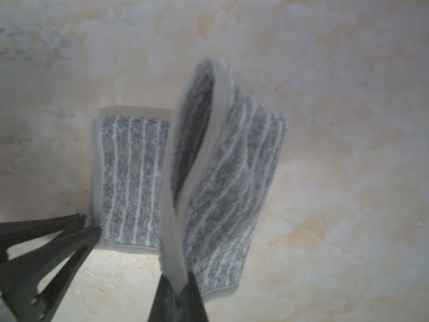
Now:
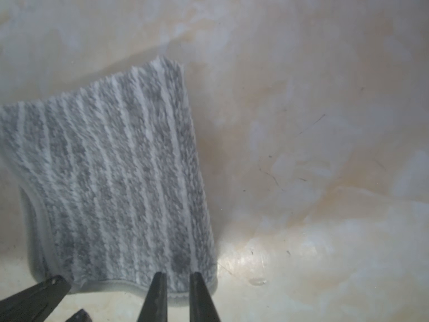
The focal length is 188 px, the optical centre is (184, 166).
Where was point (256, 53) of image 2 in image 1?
[283, 135]
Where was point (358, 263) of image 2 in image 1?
[299, 274]
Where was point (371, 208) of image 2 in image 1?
[314, 244]
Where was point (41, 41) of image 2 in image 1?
[128, 52]
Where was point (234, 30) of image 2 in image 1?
[275, 115]
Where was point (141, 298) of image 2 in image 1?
[151, 273]
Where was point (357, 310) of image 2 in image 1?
[290, 300]
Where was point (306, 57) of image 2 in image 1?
[308, 149]
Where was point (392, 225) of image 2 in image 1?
[321, 256]
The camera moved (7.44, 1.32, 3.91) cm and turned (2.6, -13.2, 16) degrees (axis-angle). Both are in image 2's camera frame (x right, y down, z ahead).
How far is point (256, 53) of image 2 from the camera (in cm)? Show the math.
In image 1: (283, 135)
Lens distortion: small, but non-square pixels can throw off triangulation
Depth: about 10.9 cm
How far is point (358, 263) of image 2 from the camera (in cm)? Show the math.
In image 1: (299, 274)
Lens distortion: small, but non-square pixels can throw off triangulation
Depth: about 11.1 cm
